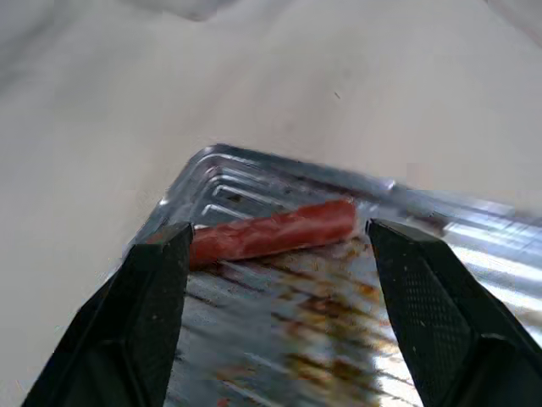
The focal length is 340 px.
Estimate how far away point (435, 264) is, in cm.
6.8
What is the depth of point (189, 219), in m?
0.16
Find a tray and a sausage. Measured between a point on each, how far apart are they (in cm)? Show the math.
Tray: pixel (284, 330), depth ≈ 13.4 cm
Sausage: pixel (330, 222), depth ≈ 14.6 cm
Gap in the image plane ≈ 4.7 cm
Depth gap = 14.6 − 13.4 = 1.2 cm
Distance = √(gap in the image plane² + depth gap²) = √(4.7² + 1.2²) = 4.9 cm
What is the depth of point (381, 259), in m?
0.09
